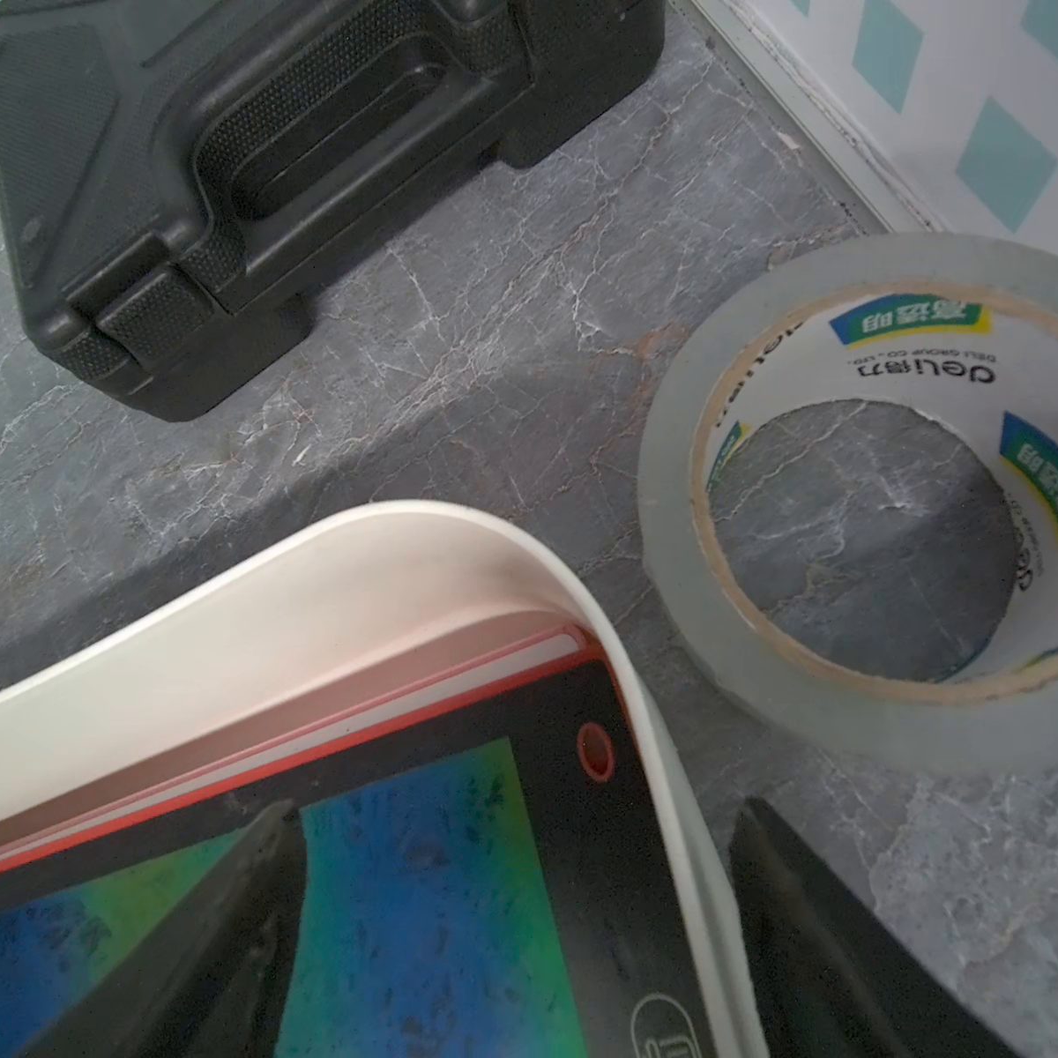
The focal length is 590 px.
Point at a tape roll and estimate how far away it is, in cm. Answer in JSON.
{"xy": [971, 328], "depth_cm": 12.9}
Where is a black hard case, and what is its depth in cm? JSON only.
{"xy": [219, 141], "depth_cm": 19.9}
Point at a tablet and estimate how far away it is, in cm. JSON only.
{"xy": [489, 935], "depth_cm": 14.6}
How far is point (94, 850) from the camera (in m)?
0.183
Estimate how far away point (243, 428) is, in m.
0.232
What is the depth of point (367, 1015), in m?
0.151
